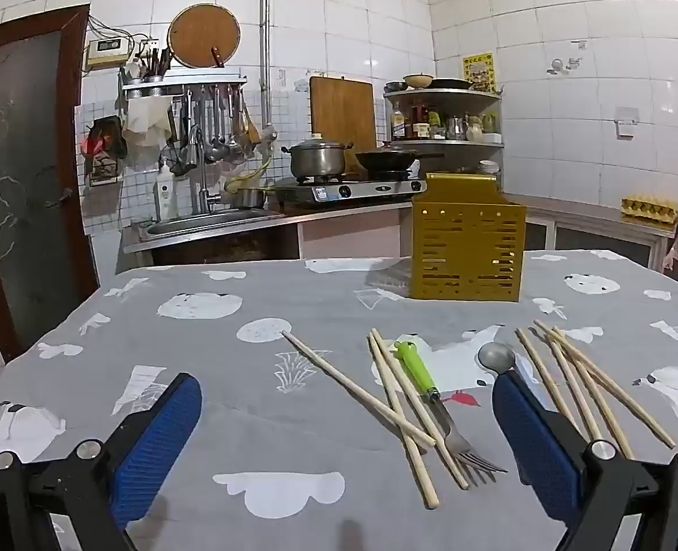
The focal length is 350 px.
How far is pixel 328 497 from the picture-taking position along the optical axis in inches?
6.90

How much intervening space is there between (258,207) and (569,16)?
2.088 m

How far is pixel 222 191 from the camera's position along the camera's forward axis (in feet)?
5.155

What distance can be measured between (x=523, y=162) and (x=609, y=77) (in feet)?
2.645

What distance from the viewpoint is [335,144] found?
147.1 cm

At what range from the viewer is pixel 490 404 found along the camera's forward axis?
24.6 centimetres

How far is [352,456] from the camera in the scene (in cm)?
20.8

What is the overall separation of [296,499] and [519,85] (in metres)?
2.347

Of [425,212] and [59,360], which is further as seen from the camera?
[425,212]

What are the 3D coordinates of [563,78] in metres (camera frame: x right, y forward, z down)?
(1.283, 1.502, -1.134)

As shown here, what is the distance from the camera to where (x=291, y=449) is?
8.45 inches

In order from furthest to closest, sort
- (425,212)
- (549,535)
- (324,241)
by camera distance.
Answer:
(324,241), (425,212), (549,535)

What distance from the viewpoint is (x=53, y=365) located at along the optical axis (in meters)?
0.283

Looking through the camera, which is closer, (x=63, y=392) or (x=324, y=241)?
(x=63, y=392)

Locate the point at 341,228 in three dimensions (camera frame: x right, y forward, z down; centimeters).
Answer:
(1.0, 142.6, -19.0)

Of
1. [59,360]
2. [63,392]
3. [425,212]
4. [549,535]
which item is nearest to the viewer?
[549,535]

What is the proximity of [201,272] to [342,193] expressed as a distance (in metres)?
0.923

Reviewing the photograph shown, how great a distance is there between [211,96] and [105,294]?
1.294 meters

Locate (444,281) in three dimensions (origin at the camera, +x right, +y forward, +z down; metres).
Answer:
(0.139, 0.453, 0.007)

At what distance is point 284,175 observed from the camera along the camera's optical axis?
1.784 metres

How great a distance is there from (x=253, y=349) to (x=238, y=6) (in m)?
1.861

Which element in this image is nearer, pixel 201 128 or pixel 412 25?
pixel 201 128

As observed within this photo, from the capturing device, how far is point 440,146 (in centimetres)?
215.5
